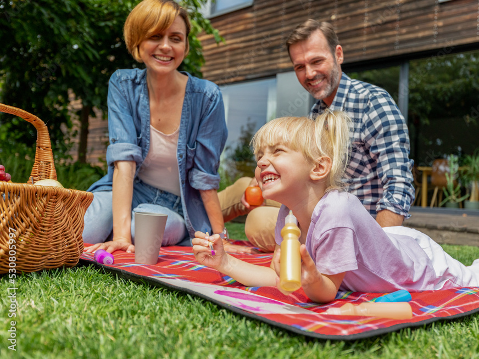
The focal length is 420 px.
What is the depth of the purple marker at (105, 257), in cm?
185.6
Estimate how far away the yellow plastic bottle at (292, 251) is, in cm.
118.4
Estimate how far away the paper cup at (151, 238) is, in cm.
192.2
